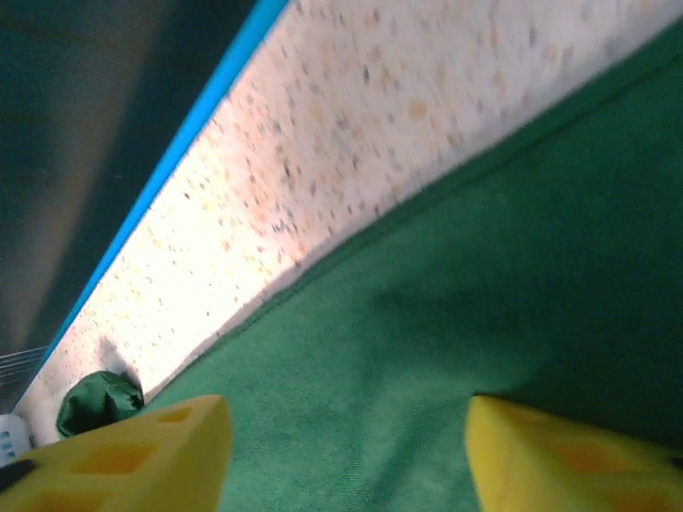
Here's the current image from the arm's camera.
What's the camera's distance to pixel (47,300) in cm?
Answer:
27.6 centimetres
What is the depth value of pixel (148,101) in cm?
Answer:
15.2 centimetres
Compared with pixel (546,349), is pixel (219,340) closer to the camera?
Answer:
No
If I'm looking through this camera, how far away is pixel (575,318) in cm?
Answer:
7.8 centimetres
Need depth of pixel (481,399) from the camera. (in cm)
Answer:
8.7 centimetres
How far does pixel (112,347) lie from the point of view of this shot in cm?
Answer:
23.7 centimetres
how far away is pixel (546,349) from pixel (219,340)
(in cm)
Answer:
11.9 centimetres
